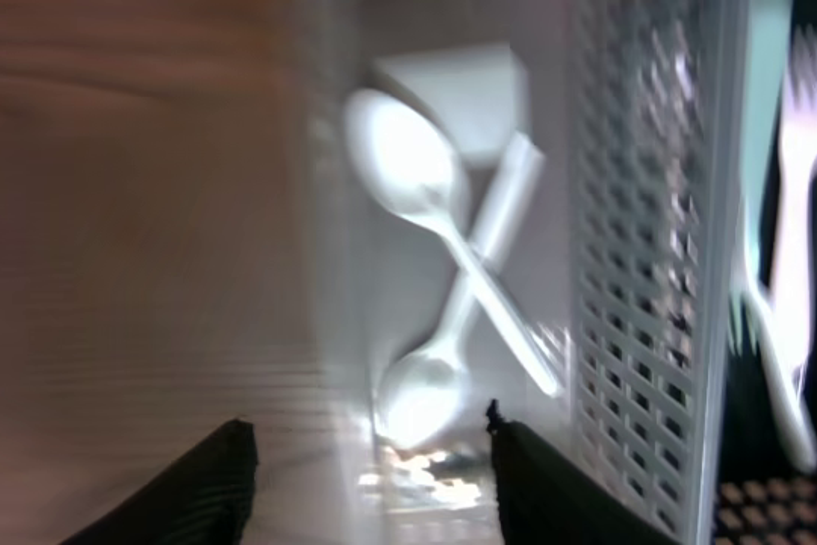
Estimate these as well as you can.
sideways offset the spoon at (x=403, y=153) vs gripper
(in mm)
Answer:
My estimate is 16 mm right.
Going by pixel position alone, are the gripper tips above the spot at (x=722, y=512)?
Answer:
Yes.
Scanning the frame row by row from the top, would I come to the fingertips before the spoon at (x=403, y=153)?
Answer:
No.
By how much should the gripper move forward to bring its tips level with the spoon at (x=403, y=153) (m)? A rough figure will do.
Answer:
The spoon at (x=403, y=153) is 0.16 m ahead.
